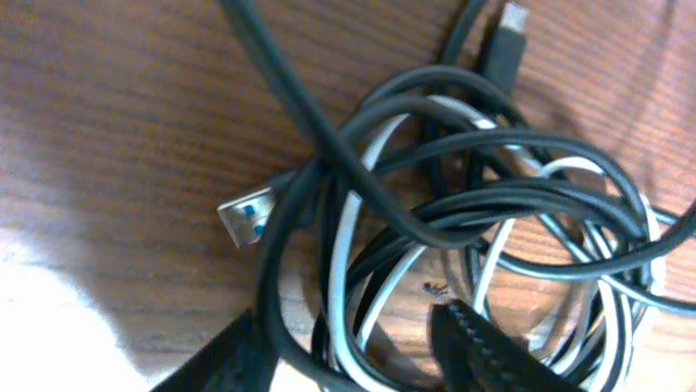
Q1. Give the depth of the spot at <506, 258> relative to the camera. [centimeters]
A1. 10.3 centimeters

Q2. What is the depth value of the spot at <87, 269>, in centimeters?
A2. 7.9 centimeters

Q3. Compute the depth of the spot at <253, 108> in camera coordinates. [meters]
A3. 0.083 meters

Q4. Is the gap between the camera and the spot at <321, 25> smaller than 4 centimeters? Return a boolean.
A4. False

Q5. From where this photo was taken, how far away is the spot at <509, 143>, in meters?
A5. 0.090 meters

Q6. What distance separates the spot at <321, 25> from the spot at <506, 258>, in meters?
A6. 0.081 meters

